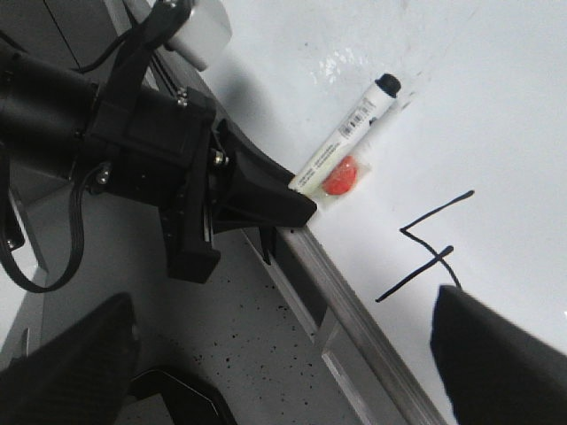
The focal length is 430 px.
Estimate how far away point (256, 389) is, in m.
1.08
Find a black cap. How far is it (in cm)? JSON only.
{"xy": [388, 83], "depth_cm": 25.0}
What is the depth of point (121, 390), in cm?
10.0
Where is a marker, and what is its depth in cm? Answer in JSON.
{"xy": [378, 97], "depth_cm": 25.3}
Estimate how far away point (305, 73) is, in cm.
30.6
